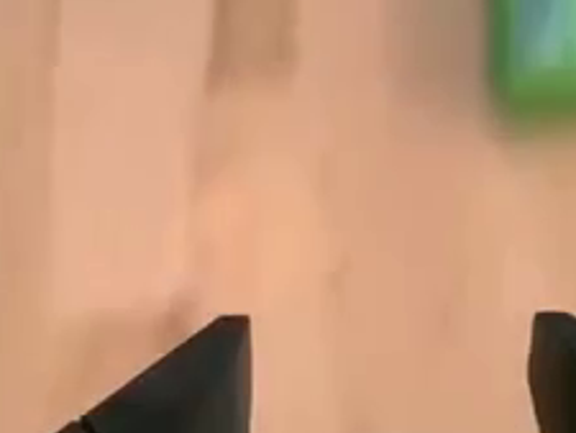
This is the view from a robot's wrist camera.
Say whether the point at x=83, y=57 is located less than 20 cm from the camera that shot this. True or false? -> False
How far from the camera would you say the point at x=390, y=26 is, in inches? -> The depth is 10.3 in.
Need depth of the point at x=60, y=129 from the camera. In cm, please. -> About 26.7 cm from the camera.
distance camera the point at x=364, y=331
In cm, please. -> About 22.6 cm from the camera.
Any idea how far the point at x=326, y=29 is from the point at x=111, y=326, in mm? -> Around 113 mm.
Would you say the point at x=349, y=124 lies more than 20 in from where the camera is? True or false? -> False
